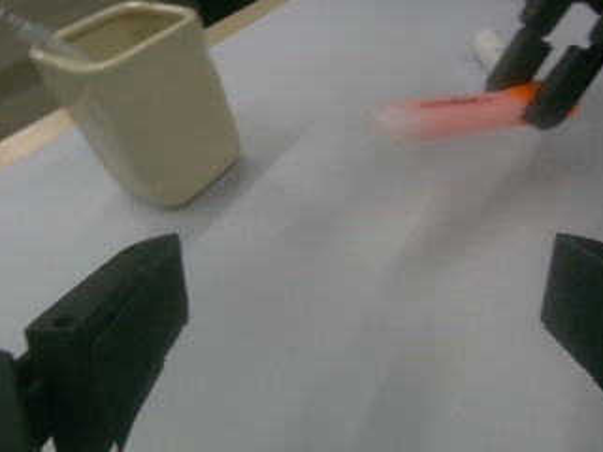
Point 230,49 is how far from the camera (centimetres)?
47.0 cm

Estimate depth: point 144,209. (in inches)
11.8 in

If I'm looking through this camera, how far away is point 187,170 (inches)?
10.8 in

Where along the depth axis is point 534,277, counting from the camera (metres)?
0.208 m

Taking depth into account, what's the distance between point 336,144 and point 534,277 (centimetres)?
17.0 cm

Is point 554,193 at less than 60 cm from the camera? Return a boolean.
true

